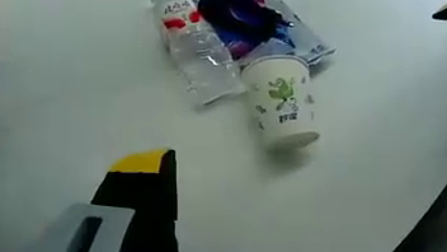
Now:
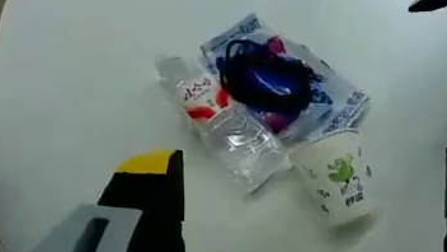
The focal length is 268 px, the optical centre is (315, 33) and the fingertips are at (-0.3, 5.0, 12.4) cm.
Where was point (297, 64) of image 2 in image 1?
[270, 11]
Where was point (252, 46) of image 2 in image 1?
out of view
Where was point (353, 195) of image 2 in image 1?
[287, 113]
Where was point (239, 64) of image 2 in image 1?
[218, 1]
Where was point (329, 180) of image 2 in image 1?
[268, 96]
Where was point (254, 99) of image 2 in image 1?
[221, 24]
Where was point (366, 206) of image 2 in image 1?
[298, 127]
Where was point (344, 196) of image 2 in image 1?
[279, 113]
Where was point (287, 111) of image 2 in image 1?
[249, 40]
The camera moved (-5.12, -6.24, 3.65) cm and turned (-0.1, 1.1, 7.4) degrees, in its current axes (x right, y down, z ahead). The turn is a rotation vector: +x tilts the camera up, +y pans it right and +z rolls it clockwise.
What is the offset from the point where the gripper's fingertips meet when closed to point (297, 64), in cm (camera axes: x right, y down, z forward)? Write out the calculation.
Match in image 1: (270, 11)
Lens distortion: small
With the camera's turn undone = (270, 11) rotated by (0.1, -1.1, -7.4) degrees = (262, 17)
Shift in y = 17 − 64 = -47 px
Pixels from centre = 17 − 33 = -16 px
Depth = (focal length × move down − pixels from centre × move ahead) / shift = (268 × (-6.24) − (-16) × 3.65) / (-47) = (-1672.32 − (-58.4)) / (-47) = -1613.92 / (-47) = 34.3 cm
Right of the camera = (x − centre x) × depth / focal length = (297 − 315) × 34.3 / 268 = -2.3 cm
Down from the camera = (y − centre y) × depth / focal length = (64 − 33) × 34.3 / 268 = 4.0 cm
From the fingertips = (right, down, depth) − fingertips = (-2.3, 4.0, 34.3) − (-0.3, 5.0, 12.4) = (-2.0, -1.0, 21.9) cm
Between the fingers? no
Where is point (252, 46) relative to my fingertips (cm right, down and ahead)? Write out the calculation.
Match in image 1: out of view, so can't triangulate
Estimated depth ≈ 32.9 cm
Right of the camera ≈ -7.9 cm
Down from the camera ≈ 1.6 cm
From the fingertips = (right, down, depth) − fingertips = (-7.9, 1.6, 32.9) − (-0.3, 5.0, 12.4) = (-7.6, -3.4, 20.5) cm
Between the fingers? no
